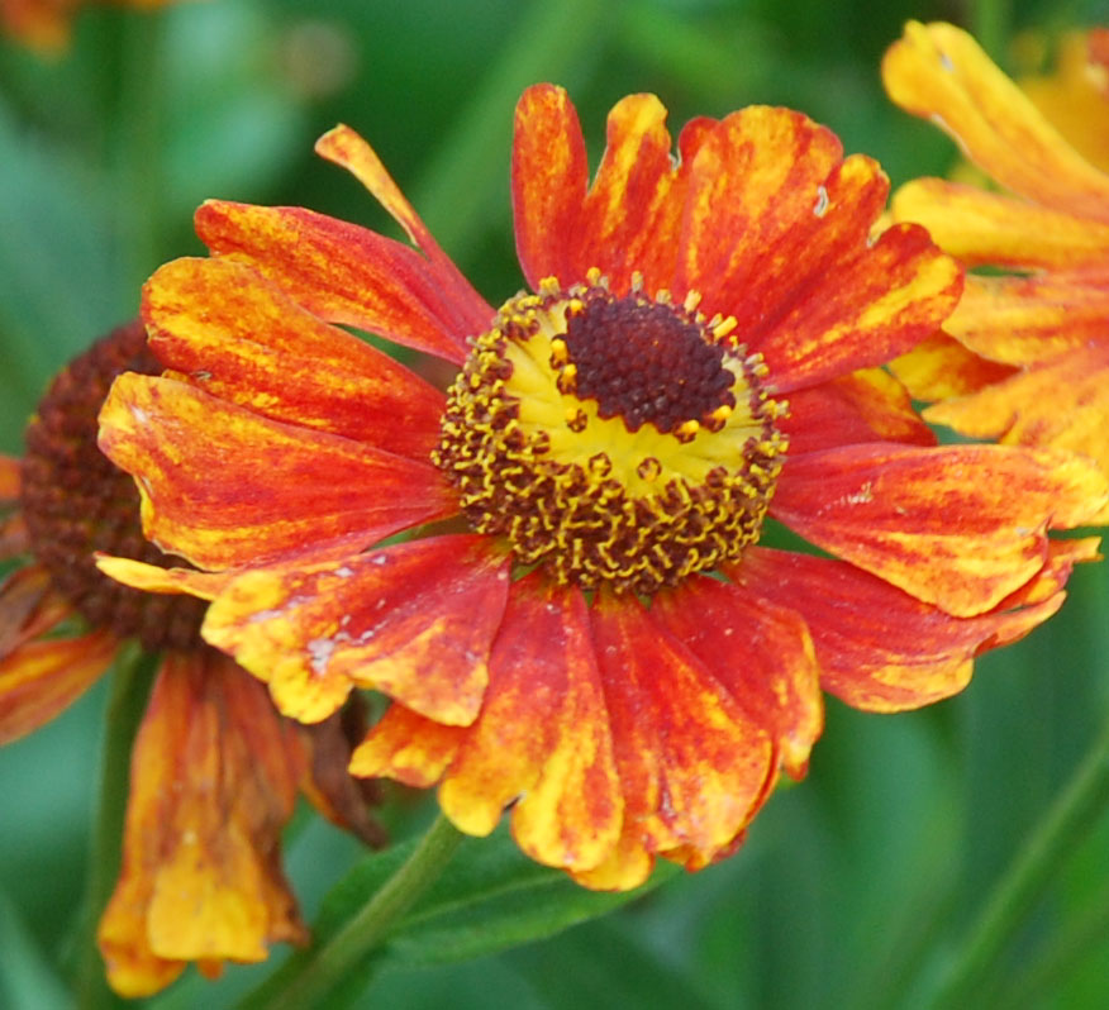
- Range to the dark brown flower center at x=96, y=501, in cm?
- about 15.8 cm
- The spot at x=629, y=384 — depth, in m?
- about 0.141 m
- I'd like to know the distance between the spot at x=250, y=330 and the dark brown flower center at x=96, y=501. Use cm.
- about 2.4 cm
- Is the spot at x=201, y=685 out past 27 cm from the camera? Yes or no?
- no
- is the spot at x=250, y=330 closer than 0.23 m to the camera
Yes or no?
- yes
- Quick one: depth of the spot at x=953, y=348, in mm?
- about 151 mm
